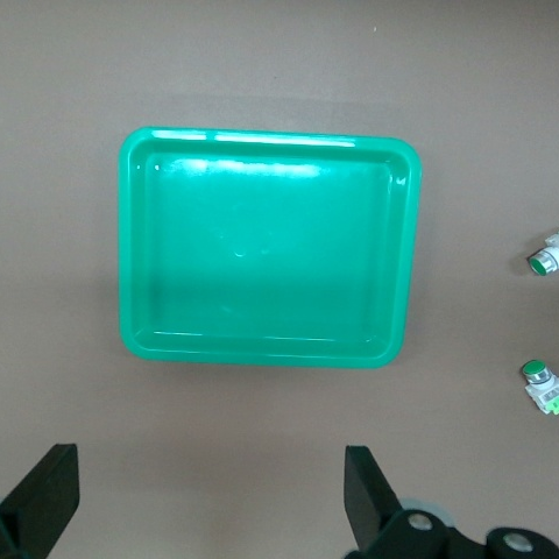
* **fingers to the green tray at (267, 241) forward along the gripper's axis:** 38.1 cm.
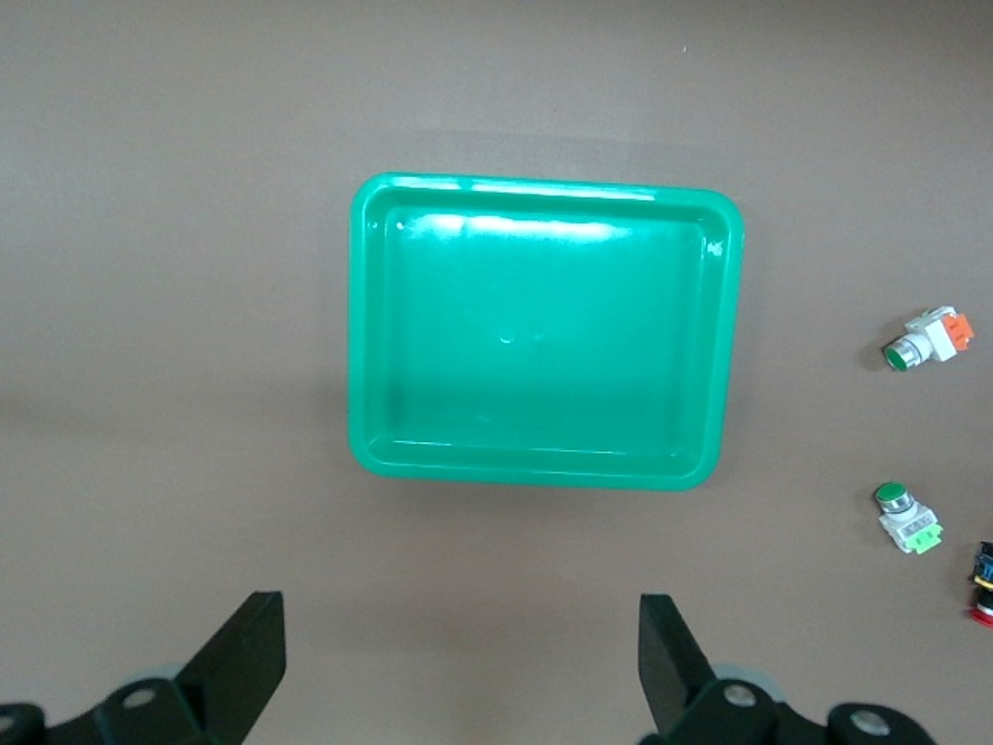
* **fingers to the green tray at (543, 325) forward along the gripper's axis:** 39.2 cm.
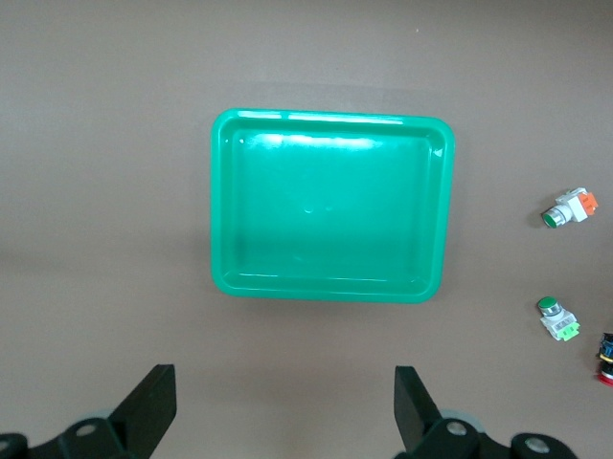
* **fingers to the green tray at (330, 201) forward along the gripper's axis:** 39.0 cm.
